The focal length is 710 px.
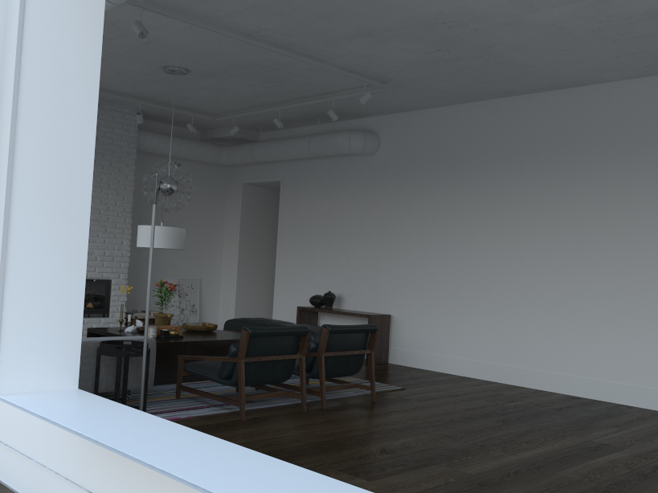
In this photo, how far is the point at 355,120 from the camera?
9756 mm

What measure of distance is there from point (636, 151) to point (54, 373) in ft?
19.4

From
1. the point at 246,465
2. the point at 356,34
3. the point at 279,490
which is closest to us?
the point at 279,490

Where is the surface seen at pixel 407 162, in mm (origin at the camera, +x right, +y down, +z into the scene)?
(1004, -1069, 9038)

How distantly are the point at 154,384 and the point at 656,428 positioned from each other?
14.3 ft

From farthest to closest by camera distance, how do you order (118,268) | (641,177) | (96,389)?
(118,268)
(641,177)
(96,389)

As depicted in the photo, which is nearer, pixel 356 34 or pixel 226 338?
pixel 356 34

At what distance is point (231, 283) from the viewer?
1154 centimetres

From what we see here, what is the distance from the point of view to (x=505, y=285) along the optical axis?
7918 mm

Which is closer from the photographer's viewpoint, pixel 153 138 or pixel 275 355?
pixel 275 355

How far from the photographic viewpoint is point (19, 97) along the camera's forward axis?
2.96 m

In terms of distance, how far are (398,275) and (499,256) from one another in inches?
59.0

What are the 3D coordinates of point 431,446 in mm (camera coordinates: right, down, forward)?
(698, 1365, 4869)

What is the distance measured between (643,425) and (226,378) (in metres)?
3.47

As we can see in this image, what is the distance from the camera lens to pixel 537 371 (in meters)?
7.57

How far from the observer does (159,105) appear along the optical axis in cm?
941

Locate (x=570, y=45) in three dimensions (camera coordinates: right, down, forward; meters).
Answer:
(2.10, -1.75, 6.13)

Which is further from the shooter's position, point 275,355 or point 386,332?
point 386,332

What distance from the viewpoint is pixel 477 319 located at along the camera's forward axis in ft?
26.8

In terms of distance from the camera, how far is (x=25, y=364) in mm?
3000

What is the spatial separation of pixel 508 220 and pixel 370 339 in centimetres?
248

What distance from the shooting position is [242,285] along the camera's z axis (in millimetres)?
11540

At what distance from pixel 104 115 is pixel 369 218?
3811 mm
